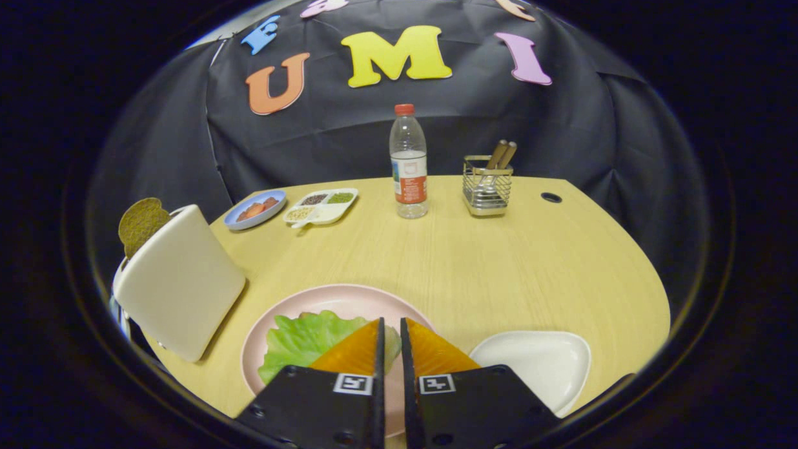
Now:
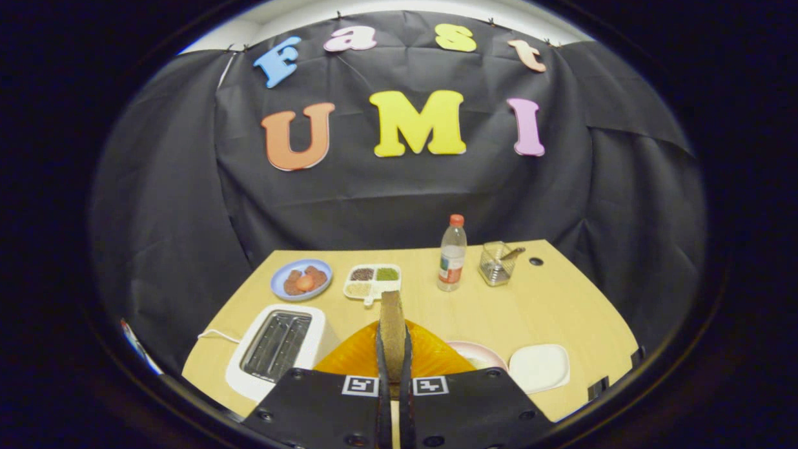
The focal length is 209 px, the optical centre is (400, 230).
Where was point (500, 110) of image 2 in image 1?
[489, 42]
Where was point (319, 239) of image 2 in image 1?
[297, 178]
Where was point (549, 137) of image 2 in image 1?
[556, 74]
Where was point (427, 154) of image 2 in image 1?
[406, 79]
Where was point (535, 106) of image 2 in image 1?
[530, 42]
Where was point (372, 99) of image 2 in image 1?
[344, 41]
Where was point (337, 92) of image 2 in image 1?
[312, 43]
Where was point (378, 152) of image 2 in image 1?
[351, 83]
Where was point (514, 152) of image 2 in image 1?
[512, 77]
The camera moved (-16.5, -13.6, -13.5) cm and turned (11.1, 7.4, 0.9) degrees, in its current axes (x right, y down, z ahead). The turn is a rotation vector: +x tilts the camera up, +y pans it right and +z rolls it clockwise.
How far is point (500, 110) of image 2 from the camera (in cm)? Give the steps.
Same point in image 1: (489, 42)
Lens distortion: too large to triangulate
Estimated depth: about 64.2 cm
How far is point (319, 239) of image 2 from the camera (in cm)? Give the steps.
Same point in image 1: (297, 178)
Lens distortion: too large to triangulate
Estimated depth: about 85.7 cm
